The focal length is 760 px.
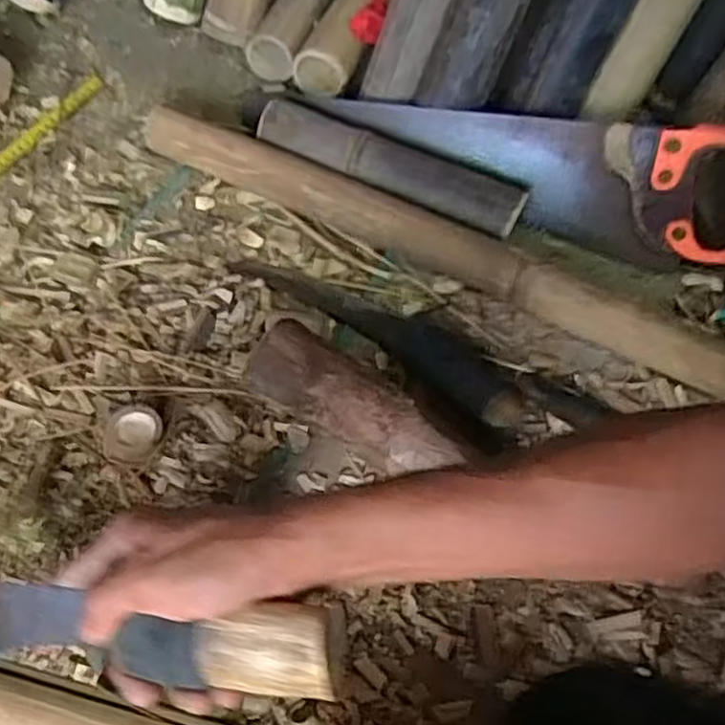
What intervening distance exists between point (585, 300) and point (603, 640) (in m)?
0.28

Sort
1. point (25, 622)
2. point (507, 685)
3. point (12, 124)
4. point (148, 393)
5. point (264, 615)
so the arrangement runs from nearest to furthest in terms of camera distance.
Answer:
point (264, 615)
point (25, 622)
point (507, 685)
point (148, 393)
point (12, 124)

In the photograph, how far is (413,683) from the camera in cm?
51.9

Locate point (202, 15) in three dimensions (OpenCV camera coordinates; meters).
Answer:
(-0.178, -0.371, 0.867)

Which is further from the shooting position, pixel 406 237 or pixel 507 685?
pixel 406 237

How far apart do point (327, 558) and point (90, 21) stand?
77.8 cm

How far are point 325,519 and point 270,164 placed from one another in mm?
469

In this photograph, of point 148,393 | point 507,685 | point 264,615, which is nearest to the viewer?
point 264,615

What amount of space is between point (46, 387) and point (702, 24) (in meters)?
0.70

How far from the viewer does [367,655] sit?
525mm

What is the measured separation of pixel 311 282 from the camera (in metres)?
0.72

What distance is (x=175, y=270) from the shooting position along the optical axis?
2.321 feet

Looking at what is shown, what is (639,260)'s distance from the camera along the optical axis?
0.76m

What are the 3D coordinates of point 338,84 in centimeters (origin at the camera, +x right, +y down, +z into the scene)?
(-3.0, -28.4, 83.9)

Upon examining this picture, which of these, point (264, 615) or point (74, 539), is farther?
point (74, 539)

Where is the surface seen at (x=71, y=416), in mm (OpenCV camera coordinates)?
(-243, 46, 610)

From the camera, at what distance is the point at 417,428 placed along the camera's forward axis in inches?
22.59

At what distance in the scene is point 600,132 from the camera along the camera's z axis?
72.3 centimetres

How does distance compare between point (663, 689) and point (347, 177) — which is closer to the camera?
point (663, 689)

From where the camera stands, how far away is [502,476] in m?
0.36

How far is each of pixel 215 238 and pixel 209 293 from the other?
66mm

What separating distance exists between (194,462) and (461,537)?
308 millimetres

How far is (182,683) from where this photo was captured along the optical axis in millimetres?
356
